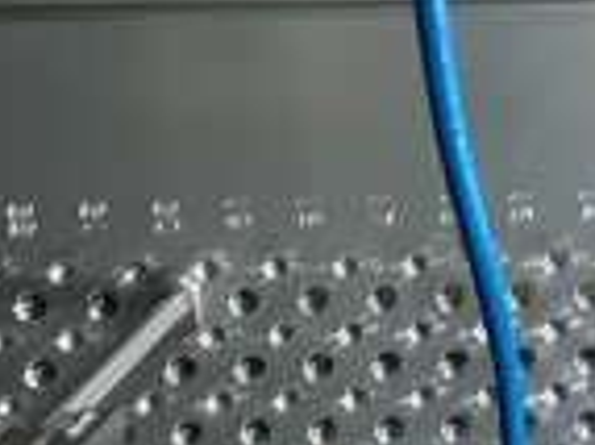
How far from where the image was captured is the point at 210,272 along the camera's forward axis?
14.62 inches

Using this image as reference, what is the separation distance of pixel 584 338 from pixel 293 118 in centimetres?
10.3

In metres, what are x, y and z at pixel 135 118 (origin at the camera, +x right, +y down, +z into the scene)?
(-0.043, -0.028, 0.364)

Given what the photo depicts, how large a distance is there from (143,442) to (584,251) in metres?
0.143

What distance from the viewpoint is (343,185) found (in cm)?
35.9

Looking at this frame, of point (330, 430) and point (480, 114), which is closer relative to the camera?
point (480, 114)

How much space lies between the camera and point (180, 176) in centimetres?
36.5

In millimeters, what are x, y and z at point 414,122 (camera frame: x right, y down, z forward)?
(32, -28, 352)

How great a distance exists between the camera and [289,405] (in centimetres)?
37.6

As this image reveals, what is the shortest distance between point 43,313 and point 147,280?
3.2cm

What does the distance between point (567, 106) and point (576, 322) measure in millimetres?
62

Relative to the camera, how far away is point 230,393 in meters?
0.376

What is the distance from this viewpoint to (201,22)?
356 mm

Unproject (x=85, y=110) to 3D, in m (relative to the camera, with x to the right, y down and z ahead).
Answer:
(-0.056, -0.030, 0.366)

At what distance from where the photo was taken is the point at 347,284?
36.4 cm

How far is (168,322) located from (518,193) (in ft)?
0.336

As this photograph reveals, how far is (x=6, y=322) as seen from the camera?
38.1 cm

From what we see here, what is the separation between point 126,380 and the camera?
38.1cm

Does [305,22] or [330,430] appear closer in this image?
[305,22]

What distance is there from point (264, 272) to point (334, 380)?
3.8cm
